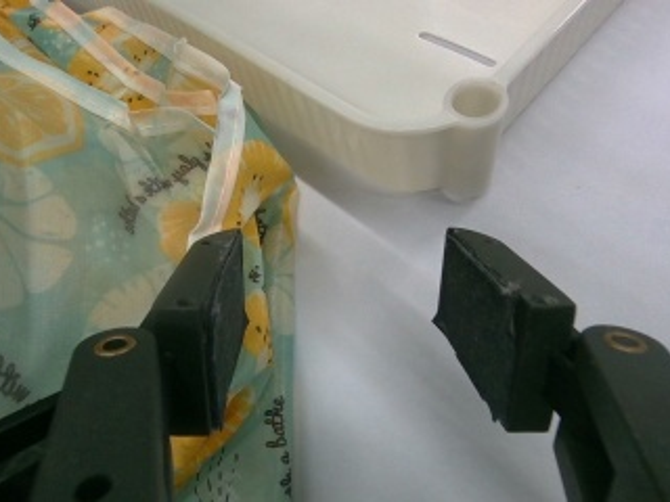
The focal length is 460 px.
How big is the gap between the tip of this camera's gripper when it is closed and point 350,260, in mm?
37

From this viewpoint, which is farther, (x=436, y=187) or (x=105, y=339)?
(x=436, y=187)

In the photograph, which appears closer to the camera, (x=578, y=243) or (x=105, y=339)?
(x=105, y=339)

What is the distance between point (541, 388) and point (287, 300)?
0.08m

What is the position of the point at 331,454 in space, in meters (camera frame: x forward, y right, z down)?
(0.123, -0.001, 0.055)

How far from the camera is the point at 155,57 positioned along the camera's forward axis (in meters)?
0.16

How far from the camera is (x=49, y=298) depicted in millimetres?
90

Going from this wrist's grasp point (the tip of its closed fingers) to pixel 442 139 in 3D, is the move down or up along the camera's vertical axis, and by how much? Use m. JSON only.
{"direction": "up", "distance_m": 0.037}

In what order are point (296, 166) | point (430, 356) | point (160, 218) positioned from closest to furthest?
point (160, 218) → point (430, 356) → point (296, 166)

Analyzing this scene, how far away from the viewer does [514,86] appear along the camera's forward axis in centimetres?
13.1

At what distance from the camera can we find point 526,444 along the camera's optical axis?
116mm

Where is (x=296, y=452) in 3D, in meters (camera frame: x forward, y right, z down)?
(0.125, -0.011, 0.056)

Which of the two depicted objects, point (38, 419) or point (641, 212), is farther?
point (641, 212)

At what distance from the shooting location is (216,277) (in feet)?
0.26

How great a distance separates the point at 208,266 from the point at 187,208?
0.119ft

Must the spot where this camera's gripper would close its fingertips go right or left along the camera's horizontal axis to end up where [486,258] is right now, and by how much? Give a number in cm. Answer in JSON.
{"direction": "right", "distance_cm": 2.4}

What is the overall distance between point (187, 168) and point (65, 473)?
101 mm

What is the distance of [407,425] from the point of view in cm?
12.3

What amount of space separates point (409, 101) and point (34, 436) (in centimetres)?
15.4

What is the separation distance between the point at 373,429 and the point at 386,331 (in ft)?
0.09

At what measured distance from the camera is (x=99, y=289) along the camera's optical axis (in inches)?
3.80

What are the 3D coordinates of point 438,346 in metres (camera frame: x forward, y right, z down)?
(0.132, 0.030, 0.027)

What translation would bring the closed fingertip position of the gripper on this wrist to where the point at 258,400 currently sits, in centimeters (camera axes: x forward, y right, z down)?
(0.7, -2.5, 3.3)

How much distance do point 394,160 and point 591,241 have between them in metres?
0.06

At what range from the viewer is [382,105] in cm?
17.3

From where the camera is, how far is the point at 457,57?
0.18 meters

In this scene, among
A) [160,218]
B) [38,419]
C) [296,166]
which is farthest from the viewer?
[296,166]
